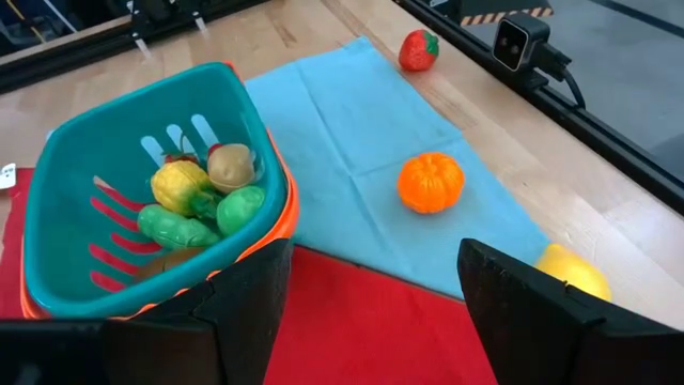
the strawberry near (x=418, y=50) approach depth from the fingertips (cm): 33
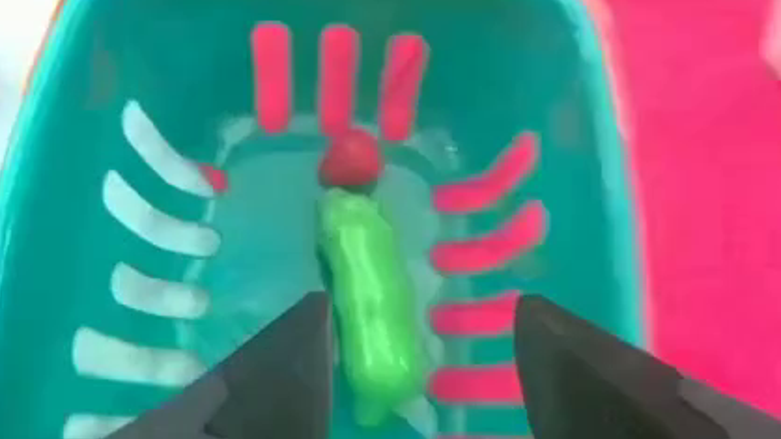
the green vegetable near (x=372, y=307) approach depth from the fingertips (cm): 10
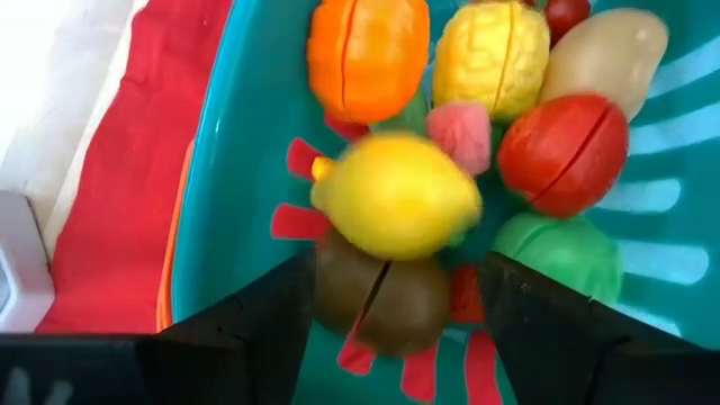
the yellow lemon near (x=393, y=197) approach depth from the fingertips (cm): 2
